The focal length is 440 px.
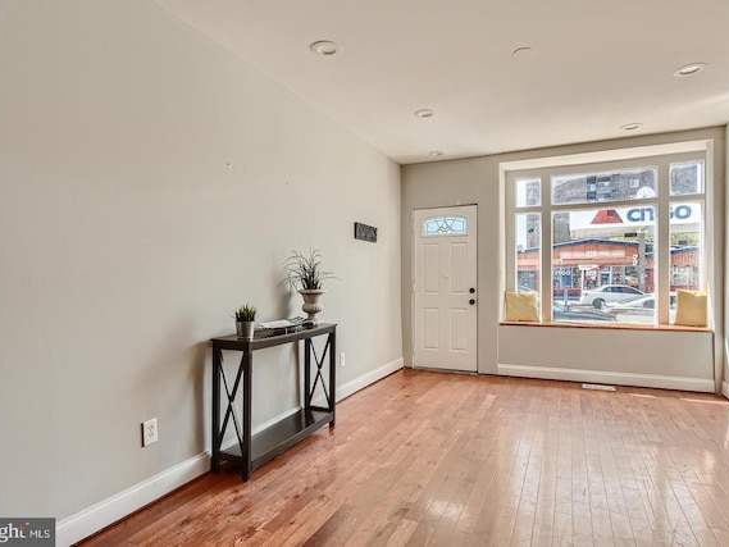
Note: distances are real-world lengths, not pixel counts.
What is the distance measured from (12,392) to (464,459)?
236cm

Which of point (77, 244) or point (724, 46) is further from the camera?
point (724, 46)

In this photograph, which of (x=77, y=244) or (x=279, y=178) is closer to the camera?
(x=77, y=244)

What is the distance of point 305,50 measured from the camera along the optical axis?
2.78 meters

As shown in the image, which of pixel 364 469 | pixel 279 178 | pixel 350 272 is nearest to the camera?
pixel 364 469

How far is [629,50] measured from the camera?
2722mm

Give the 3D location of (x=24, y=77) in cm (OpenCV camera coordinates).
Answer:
(-137, -79, 181)

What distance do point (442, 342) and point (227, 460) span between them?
3275 mm

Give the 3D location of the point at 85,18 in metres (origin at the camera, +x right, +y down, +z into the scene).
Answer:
(-1.27, -1.16, 2.02)

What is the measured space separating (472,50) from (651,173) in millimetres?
3183

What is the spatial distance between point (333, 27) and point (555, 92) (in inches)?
73.7

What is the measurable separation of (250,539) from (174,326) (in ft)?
3.77

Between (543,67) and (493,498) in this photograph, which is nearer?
(493,498)

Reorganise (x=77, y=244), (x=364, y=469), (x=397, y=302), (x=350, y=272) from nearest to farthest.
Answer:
(x=77, y=244)
(x=364, y=469)
(x=350, y=272)
(x=397, y=302)

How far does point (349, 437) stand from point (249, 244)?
5.12 feet

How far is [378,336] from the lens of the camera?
192 inches

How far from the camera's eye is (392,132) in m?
4.34

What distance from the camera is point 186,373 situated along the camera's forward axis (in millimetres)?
2501

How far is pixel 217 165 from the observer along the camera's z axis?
8.95 feet

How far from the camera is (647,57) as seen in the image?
110 inches

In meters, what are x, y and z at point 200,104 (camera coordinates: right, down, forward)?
(-0.97, -1.00, 2.62)

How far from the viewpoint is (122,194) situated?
85.3 inches

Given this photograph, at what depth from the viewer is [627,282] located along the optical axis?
4835 millimetres
